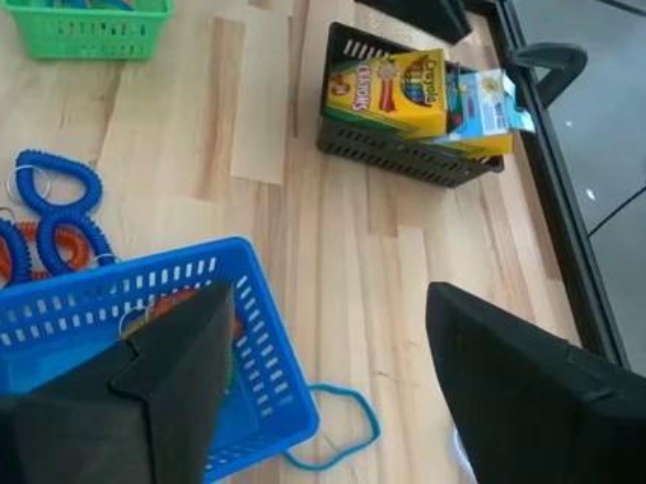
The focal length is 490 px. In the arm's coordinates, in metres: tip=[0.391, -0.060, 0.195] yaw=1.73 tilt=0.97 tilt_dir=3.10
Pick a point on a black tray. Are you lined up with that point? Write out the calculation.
Black tray: at (412, 153)
Where the gripper would land, going straight down: (206, 440)
Gap right in the picture ≈ 0.138 m
Gap up in the picture ≈ 0.216 m
Picture right, in the arm's axes = (cos(yaw), sin(yaw)) = (cos(1.73), sin(1.73)) = (-0.159, 0.987)
Picture up, in the arm's axes = (-sin(yaw), cos(yaw)) = (-0.987, -0.159)
Move = gap right × picture right + gap up × picture up = 0.138 × (-0.159, 0.987) + 0.216 × (-0.987, -0.159) = (-0.235, 0.102) m
Goal = tip + move = (0.391, -0.060) + (-0.235, 0.102) = (0.156, 0.042) m
Length of the move = √((-0.235)² + 0.102²) = 0.256 m
Lined up (within 0.02 m)? 0.256 ≥ 0.02, so no
